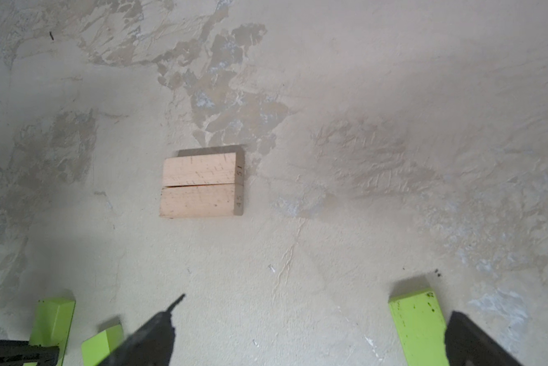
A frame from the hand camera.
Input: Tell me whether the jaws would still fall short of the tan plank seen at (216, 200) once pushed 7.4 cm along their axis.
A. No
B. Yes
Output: B.
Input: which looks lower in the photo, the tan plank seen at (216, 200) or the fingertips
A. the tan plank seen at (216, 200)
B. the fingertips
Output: B.
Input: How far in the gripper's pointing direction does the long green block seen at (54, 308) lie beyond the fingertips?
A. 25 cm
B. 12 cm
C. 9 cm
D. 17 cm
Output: B.
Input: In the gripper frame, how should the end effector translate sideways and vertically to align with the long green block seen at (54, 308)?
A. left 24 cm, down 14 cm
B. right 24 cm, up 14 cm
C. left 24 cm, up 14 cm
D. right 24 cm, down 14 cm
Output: A.
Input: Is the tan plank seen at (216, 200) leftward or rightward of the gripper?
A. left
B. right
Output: A.
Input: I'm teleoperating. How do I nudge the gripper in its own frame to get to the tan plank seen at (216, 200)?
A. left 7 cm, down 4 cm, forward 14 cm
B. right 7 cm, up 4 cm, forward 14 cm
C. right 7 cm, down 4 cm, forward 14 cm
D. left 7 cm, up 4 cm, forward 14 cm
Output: A.
